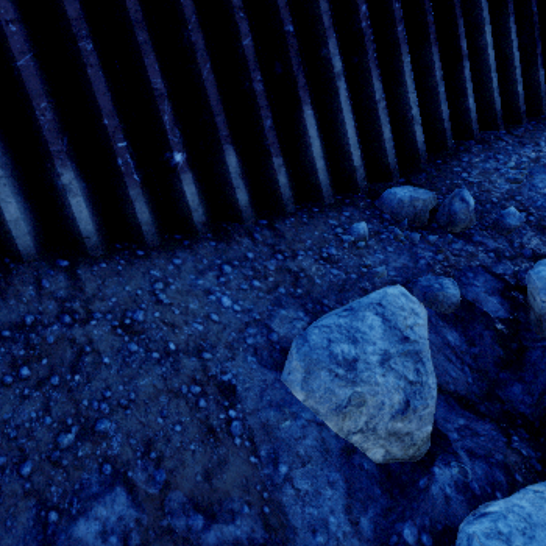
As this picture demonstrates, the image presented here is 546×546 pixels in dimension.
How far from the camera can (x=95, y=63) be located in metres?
4.68

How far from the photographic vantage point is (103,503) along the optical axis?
3038 millimetres

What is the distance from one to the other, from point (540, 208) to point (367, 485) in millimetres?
3728

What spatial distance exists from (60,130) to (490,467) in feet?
14.0

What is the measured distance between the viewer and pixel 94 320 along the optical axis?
13.3ft

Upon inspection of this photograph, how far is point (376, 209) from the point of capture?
559 centimetres

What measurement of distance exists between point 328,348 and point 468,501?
1293mm

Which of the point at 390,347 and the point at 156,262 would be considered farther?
the point at 156,262

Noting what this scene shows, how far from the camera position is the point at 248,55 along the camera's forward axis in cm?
530

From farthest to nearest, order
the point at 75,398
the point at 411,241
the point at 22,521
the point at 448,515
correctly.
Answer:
the point at 411,241
the point at 75,398
the point at 22,521
the point at 448,515

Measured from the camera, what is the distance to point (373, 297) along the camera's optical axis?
11.0 feet

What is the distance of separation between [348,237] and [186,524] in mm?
3116

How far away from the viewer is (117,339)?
3.91m

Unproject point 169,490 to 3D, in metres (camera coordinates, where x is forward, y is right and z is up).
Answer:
(3.07, -0.66, -1.40)

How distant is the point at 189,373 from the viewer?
3.72 m

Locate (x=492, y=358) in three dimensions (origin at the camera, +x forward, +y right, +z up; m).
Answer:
(3.90, 1.81, -0.71)

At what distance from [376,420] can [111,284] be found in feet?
8.63

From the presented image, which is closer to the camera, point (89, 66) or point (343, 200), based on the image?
point (89, 66)

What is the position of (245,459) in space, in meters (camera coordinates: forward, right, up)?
(3.22, -0.18, -1.26)

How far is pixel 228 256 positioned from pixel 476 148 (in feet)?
12.3

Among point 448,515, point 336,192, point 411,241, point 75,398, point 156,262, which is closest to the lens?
point 448,515

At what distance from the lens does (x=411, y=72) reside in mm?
6215

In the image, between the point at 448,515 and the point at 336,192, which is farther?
the point at 336,192
